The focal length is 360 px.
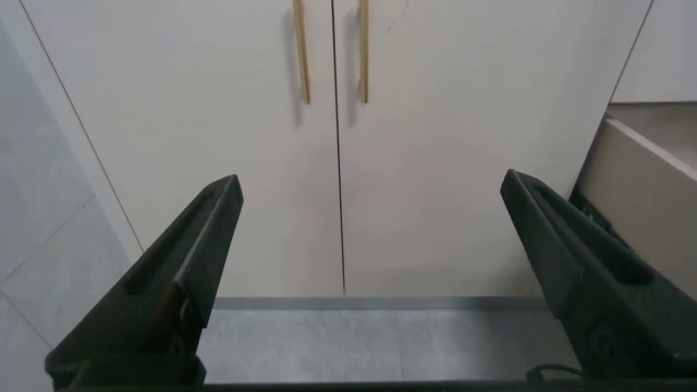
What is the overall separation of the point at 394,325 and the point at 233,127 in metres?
0.54

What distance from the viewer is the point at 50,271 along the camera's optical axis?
518 millimetres

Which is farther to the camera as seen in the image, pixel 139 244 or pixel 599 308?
pixel 139 244

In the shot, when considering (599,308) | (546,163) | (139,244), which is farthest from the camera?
(139,244)

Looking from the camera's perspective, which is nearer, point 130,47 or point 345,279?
point 130,47

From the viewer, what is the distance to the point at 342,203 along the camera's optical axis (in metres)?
0.60

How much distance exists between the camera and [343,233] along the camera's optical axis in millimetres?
642

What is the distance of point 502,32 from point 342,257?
445 millimetres

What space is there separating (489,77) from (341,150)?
228mm

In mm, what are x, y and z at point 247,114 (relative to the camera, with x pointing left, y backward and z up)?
(141, -510, 121)

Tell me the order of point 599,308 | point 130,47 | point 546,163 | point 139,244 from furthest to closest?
point 139,244, point 546,163, point 130,47, point 599,308

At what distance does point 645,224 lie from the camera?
46.0 centimetres

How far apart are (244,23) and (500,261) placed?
0.59 metres

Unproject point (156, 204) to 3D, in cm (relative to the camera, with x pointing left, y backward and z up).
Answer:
(32.3, -60.6, -0.8)

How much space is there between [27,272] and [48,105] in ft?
0.78

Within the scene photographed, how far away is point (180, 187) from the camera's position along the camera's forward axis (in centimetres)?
58.5

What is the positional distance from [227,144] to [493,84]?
1.278ft

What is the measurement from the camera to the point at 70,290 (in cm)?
55.1

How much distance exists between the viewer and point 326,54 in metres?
0.46

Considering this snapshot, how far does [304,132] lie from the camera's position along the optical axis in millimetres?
524

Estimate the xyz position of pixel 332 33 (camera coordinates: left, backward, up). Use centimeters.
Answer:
(1.7, -44.5, 20.7)

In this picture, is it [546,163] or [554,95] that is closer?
[554,95]

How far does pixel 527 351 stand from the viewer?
753 millimetres
